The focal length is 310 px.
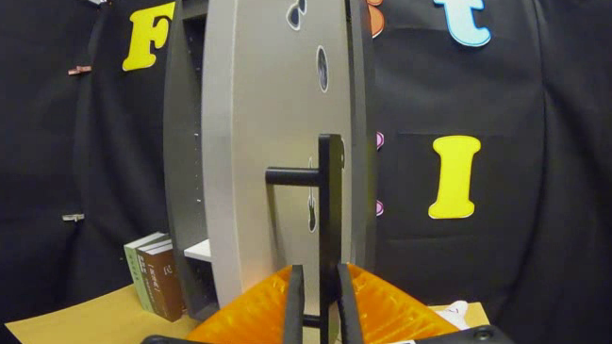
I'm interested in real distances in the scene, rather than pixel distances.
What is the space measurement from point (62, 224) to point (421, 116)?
125.0 cm

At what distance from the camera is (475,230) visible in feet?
2.69

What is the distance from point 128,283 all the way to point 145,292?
18.99 inches

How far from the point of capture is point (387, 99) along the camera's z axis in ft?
2.72

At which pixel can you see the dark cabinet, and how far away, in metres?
(184, 159), 0.531 metres

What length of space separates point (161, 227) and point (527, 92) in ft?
4.16

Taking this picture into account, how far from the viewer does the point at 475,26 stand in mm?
752

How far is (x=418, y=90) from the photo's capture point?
2.673ft

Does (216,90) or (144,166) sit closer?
(216,90)

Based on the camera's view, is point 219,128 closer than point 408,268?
Yes

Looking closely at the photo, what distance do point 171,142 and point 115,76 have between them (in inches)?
28.92

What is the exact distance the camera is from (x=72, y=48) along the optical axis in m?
0.87

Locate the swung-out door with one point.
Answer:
(261,93)

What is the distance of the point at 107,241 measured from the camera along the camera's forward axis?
957 millimetres

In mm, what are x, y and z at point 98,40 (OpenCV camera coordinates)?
(-871, -586, 954)

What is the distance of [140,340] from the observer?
1.751 ft

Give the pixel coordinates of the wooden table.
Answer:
[100,337]

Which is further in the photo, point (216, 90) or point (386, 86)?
point (386, 86)

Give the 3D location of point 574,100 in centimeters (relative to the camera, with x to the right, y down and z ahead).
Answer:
(80.4, -21.0, 64.0)

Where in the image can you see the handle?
(328, 225)

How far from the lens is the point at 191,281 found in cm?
54.5

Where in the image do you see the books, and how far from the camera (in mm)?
(156, 277), 594 mm
